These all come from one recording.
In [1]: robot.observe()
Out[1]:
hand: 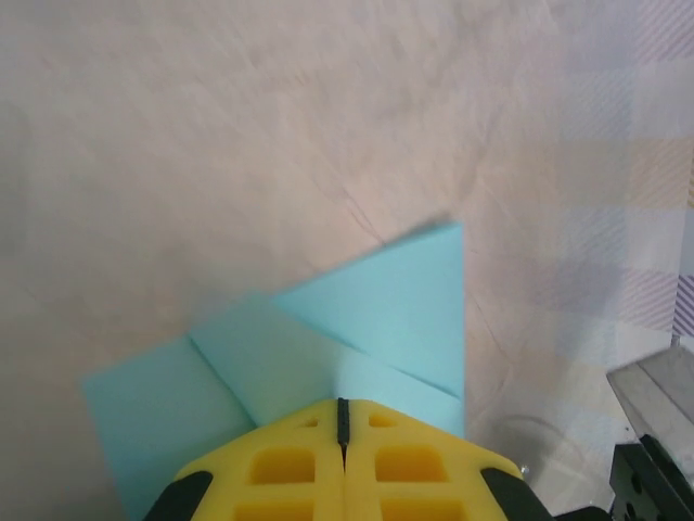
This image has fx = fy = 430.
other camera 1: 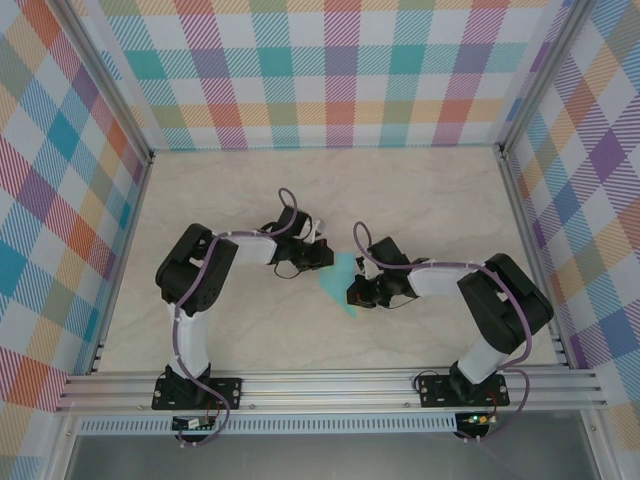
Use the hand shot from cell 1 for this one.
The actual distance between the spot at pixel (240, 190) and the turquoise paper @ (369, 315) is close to 44 millimetres.
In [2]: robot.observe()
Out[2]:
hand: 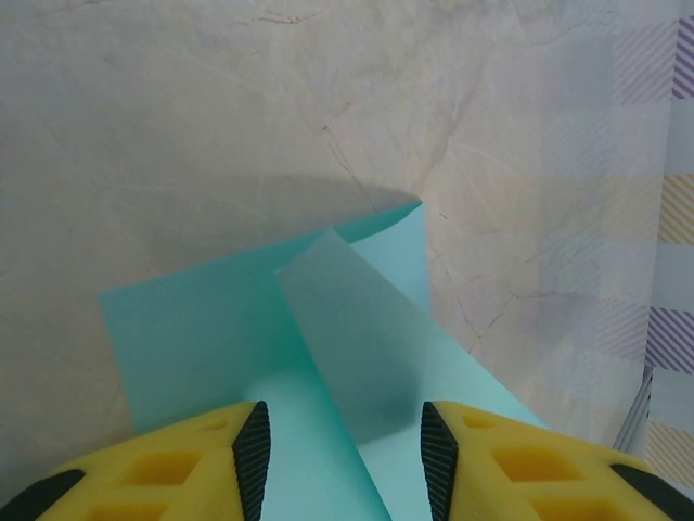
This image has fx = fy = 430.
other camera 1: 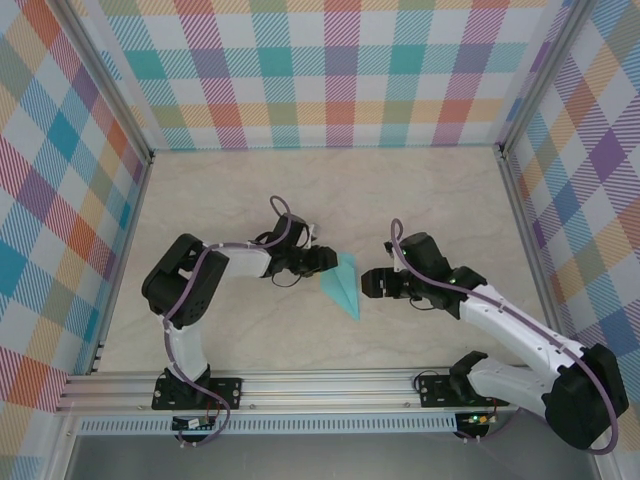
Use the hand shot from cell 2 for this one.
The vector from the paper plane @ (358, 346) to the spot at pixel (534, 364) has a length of 163 millimetres.
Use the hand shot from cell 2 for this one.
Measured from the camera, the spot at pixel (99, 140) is 68 millimetres away.
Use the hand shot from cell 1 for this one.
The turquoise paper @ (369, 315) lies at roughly 100 millimetres from the camera.
